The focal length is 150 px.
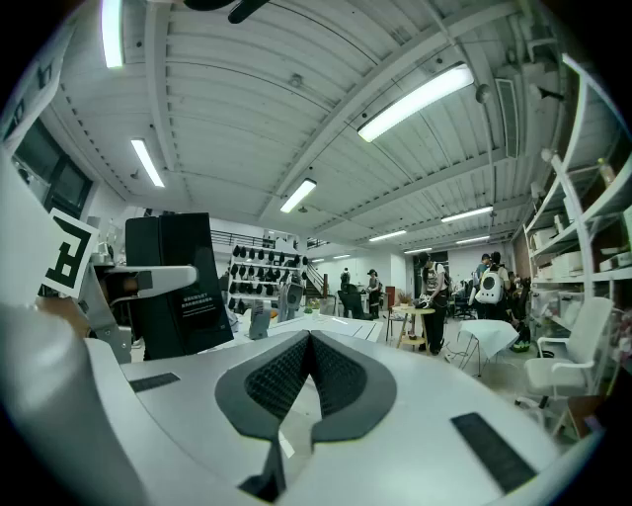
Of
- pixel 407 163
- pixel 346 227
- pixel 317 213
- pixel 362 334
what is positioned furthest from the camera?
pixel 346 227

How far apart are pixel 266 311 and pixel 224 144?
234.4cm

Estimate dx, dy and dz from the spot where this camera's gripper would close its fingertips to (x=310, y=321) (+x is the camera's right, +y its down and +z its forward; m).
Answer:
(-0.010, 0.408, 0.911)

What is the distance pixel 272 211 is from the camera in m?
3.804

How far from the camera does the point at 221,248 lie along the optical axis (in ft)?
19.234

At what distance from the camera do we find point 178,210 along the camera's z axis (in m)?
2.930

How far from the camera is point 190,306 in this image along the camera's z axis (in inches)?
6.47

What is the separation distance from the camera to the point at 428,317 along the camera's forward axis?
1829mm

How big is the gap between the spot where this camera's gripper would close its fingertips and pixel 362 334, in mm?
786

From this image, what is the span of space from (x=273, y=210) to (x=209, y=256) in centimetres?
387.6

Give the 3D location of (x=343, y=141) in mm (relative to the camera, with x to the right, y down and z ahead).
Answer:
(401, -1533, 1676)

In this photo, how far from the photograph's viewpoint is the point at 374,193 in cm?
277.5

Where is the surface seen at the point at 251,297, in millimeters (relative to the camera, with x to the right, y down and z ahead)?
(-1400, 928, 3195)

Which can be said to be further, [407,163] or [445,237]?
[445,237]

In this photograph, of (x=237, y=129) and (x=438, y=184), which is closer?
(x=237, y=129)

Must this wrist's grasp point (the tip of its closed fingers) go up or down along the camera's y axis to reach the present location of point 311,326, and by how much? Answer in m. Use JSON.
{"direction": "down", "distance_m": 0.390}

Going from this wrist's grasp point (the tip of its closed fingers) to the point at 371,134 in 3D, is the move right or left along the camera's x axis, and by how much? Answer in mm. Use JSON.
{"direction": "right", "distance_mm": 591}

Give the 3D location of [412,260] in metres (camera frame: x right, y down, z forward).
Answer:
(3.874, 0.127, 5.201)

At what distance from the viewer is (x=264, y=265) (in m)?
3.483

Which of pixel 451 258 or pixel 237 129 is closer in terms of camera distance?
pixel 237 129

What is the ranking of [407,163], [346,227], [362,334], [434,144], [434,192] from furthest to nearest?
1. [346,227]
2. [434,192]
3. [407,163]
4. [434,144]
5. [362,334]

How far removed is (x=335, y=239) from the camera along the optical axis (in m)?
5.024

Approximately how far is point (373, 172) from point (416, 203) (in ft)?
4.979

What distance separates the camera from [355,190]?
9.003 feet

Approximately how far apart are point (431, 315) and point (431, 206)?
256.1 cm

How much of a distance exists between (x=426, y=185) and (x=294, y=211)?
2.977m

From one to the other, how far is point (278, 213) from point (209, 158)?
7.343 feet
